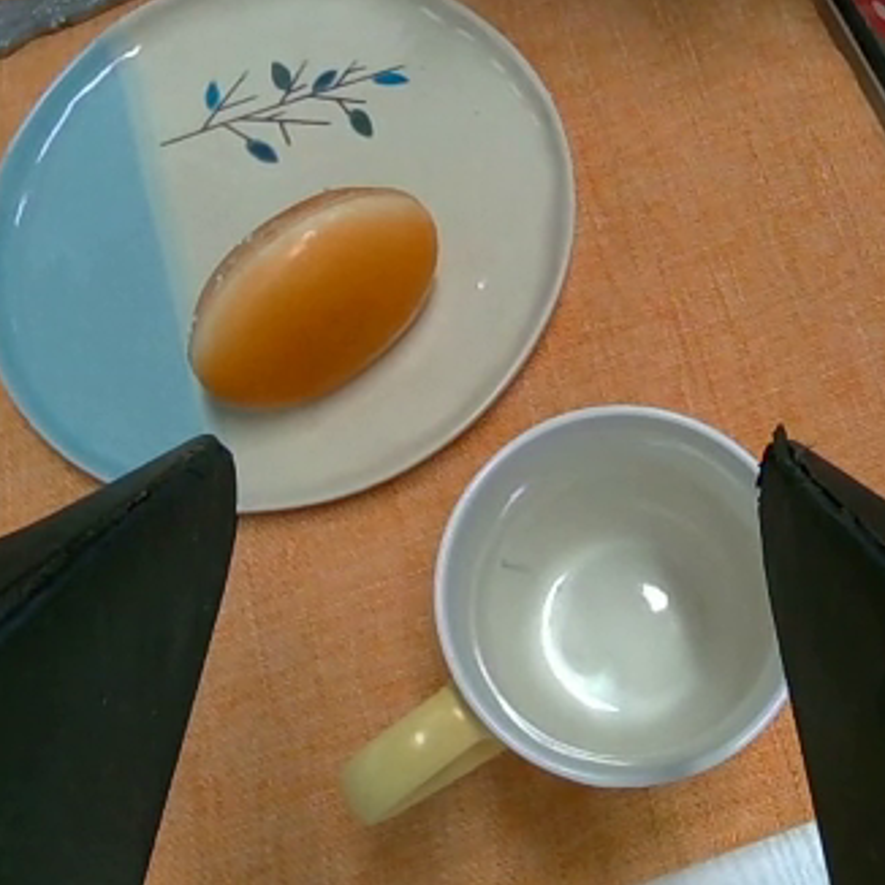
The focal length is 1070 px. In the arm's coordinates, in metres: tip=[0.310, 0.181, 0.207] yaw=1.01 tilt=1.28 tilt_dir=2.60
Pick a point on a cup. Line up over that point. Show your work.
Cup: pixel (609, 590)
Going straight down, the gripper lands at: (549, 633)
Gap right in the image ≈ 0.018 m
Gap up in the image ≈ 0.013 m
Image right, in the arm's axes = (cos(yaw), sin(yaw)) = (cos(1.01), sin(1.01)) = (0.532, 0.847)
Image up, in the arm's axes = (-sin(yaw), cos(yaw)) = (-0.847, 0.532)
Move = gap right · image right + gap up · image up = 0.018 · (0.532, 0.847) + 0.013 · (-0.847, 0.532) = (-0.001, 0.022) m
Target = tip + move = (0.310, 0.181) + (-0.001, 0.022) = (0.309, 0.203) m
Length of the move = √((-0.001)² + 0.022²) = 0.022 m
Lined up already (within 0.02 m)? 0.022 ≥ 0.02, so no
